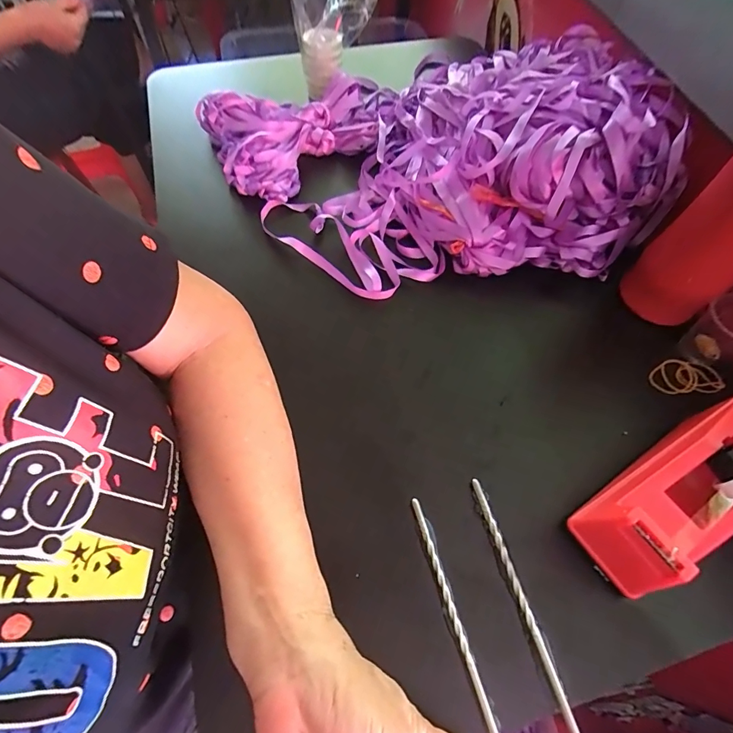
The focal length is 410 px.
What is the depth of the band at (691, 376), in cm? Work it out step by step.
Edge pixels: (648, 377), (722, 378)
Actual size: about 6.7 cm
Size in pixels = sqrt((722 - 648)^2 + (378 - 377)^2) = 74 px
Distance = focal length * actual size / size in pixels = 410 * 6.7 / 74 = 37.1 cm
